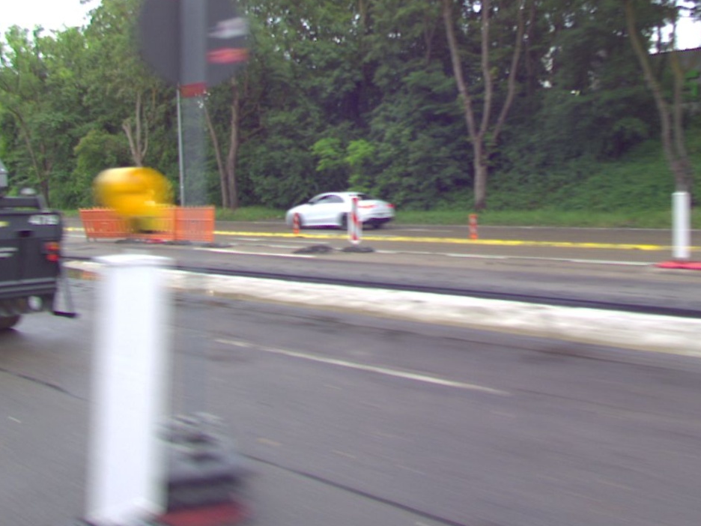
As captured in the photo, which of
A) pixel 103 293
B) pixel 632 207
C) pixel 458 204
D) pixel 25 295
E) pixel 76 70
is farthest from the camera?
pixel 76 70

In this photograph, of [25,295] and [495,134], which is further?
[495,134]

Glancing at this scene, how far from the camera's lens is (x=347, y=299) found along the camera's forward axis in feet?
36.5

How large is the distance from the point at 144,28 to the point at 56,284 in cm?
529

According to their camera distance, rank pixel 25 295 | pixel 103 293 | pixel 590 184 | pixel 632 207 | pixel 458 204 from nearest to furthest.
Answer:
1. pixel 25 295
2. pixel 103 293
3. pixel 632 207
4. pixel 590 184
5. pixel 458 204

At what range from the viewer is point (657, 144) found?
2616cm

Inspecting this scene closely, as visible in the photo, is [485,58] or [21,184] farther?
[485,58]

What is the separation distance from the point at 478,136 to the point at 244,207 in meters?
17.4

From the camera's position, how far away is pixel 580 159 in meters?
29.1

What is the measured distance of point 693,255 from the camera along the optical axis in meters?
15.0

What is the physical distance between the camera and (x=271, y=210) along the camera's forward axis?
132ft

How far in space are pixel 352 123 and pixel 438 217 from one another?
38.0 feet

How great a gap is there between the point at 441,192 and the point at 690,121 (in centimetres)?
1027

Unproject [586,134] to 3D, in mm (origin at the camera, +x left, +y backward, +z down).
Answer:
(-8762, -27004, -4612)

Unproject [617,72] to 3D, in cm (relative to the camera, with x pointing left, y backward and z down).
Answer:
(-916, -2475, -631)

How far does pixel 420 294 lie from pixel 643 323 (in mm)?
3511

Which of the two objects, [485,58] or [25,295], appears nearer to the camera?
[25,295]

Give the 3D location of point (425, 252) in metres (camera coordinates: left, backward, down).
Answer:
(-1.80, -17.74, -0.23)

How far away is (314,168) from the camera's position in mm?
36488

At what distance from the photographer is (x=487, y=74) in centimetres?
3157

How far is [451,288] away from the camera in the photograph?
10847 mm

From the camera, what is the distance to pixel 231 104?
43.6 metres

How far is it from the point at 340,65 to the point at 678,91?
1571 cm
